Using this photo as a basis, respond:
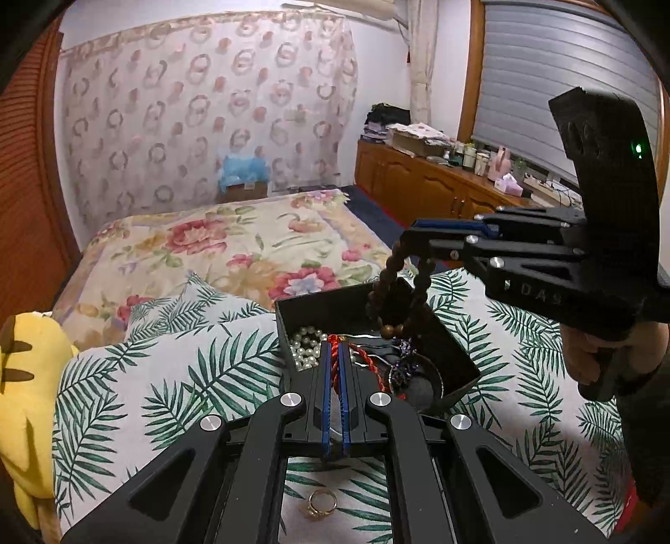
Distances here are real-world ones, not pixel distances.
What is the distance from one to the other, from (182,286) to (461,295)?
0.73 meters

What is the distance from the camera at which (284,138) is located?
5.662 feet

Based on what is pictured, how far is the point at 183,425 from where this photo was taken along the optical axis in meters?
0.16

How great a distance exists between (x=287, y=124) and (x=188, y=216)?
1.13 m

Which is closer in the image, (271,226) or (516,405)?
(516,405)

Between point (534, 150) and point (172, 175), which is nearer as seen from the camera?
point (534, 150)

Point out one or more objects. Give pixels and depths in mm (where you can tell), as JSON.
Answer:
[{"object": "black jewelry box", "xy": [457, 356], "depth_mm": 189}, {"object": "floral bedspread", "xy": [235, 247], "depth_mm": 891}, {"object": "wooden cabinet", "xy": [423, 184], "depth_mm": 1509}, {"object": "red braided cord", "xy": [335, 360]}, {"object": "gold ring", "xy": [321, 502]}, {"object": "pearl string", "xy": [308, 345]}]

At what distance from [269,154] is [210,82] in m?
0.77

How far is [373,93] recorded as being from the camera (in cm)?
173.1

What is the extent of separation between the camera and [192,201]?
1.67 metres

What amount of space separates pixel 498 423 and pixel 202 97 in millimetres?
2082

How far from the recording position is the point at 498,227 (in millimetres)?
142

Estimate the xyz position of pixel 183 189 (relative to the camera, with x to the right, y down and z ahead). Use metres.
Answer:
(-1.129, -0.712, 1.584)

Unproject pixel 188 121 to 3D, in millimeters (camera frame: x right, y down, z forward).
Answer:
(-1020, -1138, 1309)

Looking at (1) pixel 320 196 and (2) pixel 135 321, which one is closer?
(2) pixel 135 321

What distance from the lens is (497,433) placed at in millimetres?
175

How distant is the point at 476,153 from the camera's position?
1.39m

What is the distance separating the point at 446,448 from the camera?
0.201ft
